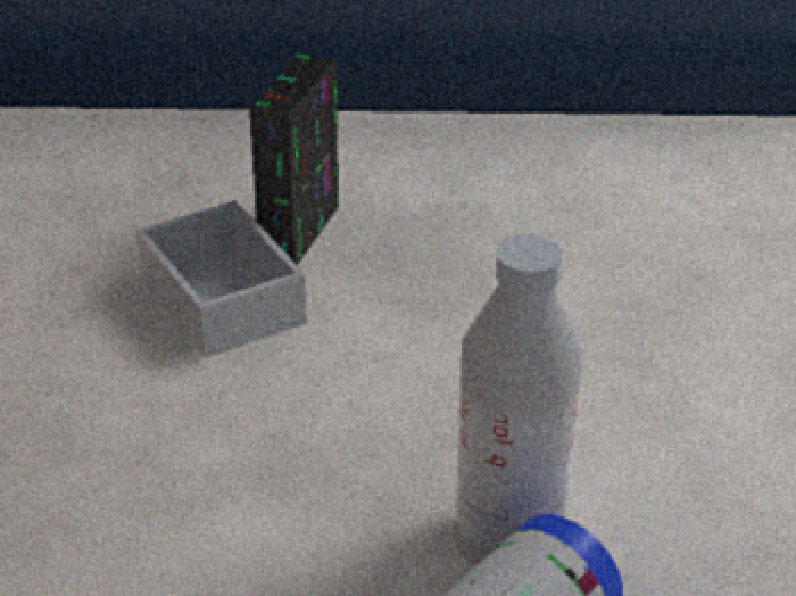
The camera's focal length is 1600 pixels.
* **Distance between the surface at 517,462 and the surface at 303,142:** 31 centimeters
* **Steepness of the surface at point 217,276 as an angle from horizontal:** 0°
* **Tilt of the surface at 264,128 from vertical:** 0°
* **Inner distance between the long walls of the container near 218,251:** 6 centimeters
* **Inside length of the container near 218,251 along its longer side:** 9 centimeters
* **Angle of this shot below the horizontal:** 36°
